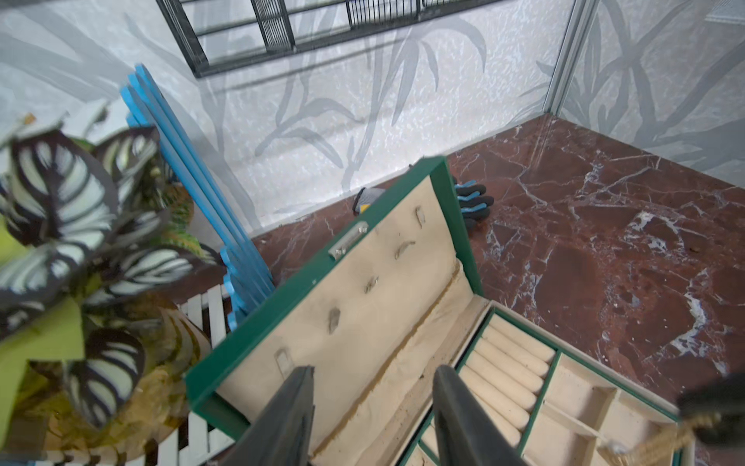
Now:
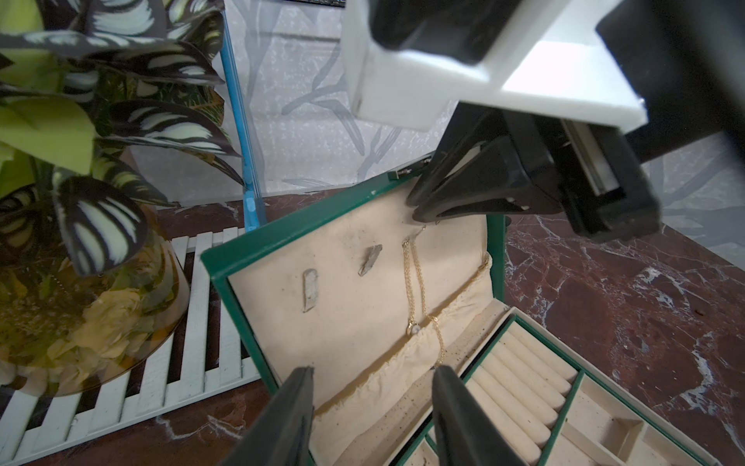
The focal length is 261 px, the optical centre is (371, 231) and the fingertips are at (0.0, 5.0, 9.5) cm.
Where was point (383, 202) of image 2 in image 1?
[332, 273]
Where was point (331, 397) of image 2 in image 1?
[328, 433]
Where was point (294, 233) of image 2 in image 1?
[259, 336]
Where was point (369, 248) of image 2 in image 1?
[331, 311]
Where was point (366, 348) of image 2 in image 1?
[350, 385]
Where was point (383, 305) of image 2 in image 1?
[359, 345]
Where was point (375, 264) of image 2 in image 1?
[340, 321]
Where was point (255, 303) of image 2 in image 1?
[239, 394]
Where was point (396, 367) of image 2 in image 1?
[384, 389]
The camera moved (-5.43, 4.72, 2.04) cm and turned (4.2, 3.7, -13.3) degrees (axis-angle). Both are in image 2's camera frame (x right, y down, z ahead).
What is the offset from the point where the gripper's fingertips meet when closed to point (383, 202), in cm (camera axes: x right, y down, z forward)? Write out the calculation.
Same point in image 1: (332, 273)
Lens distortion: small
With the camera's turn undone = (332, 273) rotated by (-4.2, -3.7, 13.3) degrees = (303, 281)
Disparity in x = 303 - 383 = -80 px
Pixels from centre = 303 - 371 = -68 px
Depth = (focal length × move right - pixels from centre × move ahead) / disparity = (261 × (-5.43) - (-68) × 2.04) / (-80) = (-1417.23 - (-138.72)) / (-80) = -1278.51 / (-80) = 16.0 cm
Right of the camera = (x - centre x) × depth / focal length = (383 - 371) × 16.0 / 261 = 0.7 cm
Down from the camera = (y - centre y) × depth / focal length = (202 - 231) × 16.0 / 261 = -1.8 cm
From the fingertips = (right, down, depth) - fingertips = (0.7, -1.8, 16.0) - (0.0, 5.0, 9.5) = (0.7, -6.8, 6.5) cm
Between the fingers? no
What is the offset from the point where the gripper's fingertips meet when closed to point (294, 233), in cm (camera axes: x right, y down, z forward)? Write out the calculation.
Same point in image 1: (259, 336)
Lens distortion: small, but non-square pixels can throw off triangulation
Depth ≈ 12.3 cm
Right of the camera = (x - centre x) × depth / focal length = (294 - 371) × 12.3 / 261 = -3.6 cm
Down from the camera = (y - centre y) × depth / focal length = (233 - 231) × 12.3 / 261 = 0.1 cm
From the fingertips = (right, down, depth) - fingertips = (-3.6, 0.1, 12.3) - (0.0, 5.0, 9.5) = (-3.6, -4.9, 2.8) cm
Between the fingers? no
